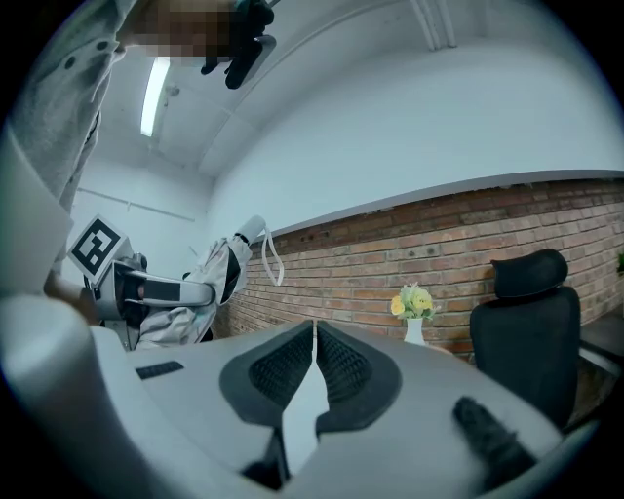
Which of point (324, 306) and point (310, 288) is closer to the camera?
point (324, 306)

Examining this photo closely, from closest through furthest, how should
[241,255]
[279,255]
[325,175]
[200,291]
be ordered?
[200,291]
[241,255]
[325,175]
[279,255]

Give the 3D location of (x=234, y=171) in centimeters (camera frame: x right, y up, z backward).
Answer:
(-119.3, 118.3, -192.5)

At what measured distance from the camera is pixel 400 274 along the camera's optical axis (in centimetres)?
61.6

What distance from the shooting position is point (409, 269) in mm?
592

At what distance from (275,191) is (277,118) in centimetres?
123.3

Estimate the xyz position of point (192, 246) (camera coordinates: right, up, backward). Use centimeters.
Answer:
(-226.5, 5.8, -231.7)

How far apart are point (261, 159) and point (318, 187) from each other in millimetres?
1016

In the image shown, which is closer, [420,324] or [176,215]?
[420,324]

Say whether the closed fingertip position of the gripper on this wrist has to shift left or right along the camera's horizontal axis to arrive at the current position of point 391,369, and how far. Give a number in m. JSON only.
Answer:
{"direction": "right", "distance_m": 0.041}

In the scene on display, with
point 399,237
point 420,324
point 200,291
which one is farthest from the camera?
point 399,237

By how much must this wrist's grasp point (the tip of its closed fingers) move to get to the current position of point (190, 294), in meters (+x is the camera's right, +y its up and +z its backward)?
(-0.130, 0.002, -0.027)

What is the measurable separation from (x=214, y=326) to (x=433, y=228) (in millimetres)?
2758

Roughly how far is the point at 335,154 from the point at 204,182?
3.112 m

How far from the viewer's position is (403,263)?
615mm

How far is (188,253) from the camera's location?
7.377 ft

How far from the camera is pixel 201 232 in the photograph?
2.462 m

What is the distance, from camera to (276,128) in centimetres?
137.6

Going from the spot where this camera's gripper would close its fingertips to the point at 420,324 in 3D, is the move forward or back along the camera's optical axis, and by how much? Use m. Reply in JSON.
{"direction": "forward", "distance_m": 0.311}

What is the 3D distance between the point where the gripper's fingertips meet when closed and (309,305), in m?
0.836

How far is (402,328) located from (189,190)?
3677mm

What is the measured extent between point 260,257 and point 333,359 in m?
1.318

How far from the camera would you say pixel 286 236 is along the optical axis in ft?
3.735

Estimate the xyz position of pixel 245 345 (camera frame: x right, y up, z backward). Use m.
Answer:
(-0.037, -0.053, -0.069)

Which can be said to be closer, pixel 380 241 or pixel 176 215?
pixel 380 241

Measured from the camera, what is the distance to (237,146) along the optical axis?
2.024 meters

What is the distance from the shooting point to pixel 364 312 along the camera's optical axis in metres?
0.680
